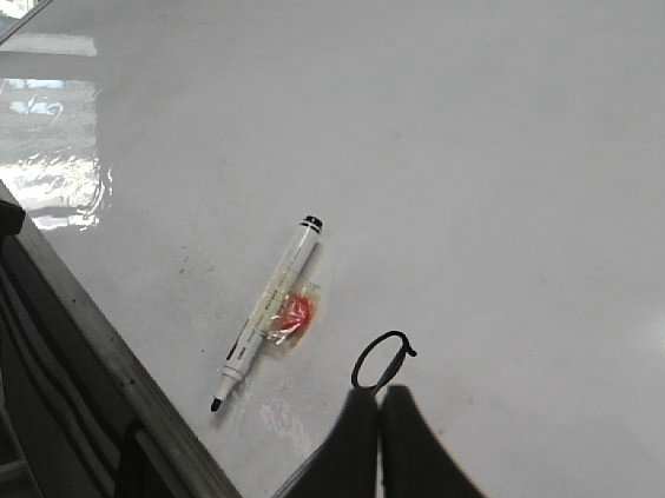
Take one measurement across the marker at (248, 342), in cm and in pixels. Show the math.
Real span ≈ 14.6 cm
Edge pixels: (212, 410), (316, 218)
Apparent span = √((316 - 212)² + (410 - 218)²) = 218 px
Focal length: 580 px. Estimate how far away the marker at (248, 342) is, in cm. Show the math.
Distance from the camera = focal length × real span / apparent span = 580 × 14.6 / 218 = 38.8 cm
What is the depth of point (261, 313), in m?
0.39
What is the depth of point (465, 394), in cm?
31.5
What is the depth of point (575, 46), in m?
0.41
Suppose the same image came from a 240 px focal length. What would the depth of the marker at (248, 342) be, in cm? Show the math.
Distance from the camera = focal length × real span / apparent span = 240 × 14.6 / 218 = 16.1 cm
